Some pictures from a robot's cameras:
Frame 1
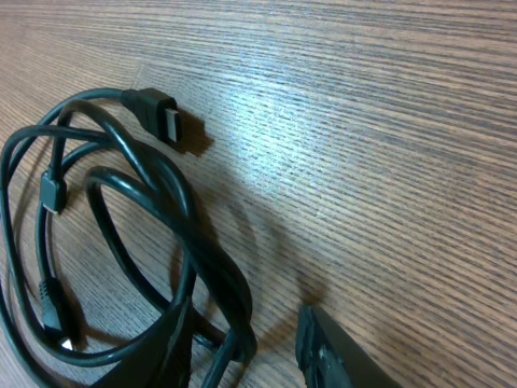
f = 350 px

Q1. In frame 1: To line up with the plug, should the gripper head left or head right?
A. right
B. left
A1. B

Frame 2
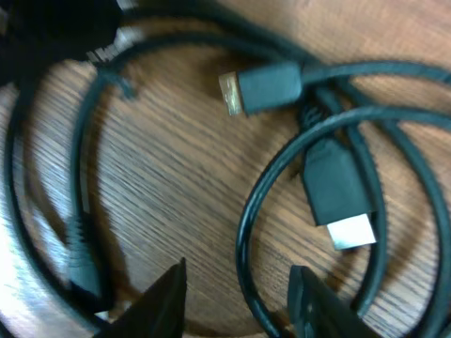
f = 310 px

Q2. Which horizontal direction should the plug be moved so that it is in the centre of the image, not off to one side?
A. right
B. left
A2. B

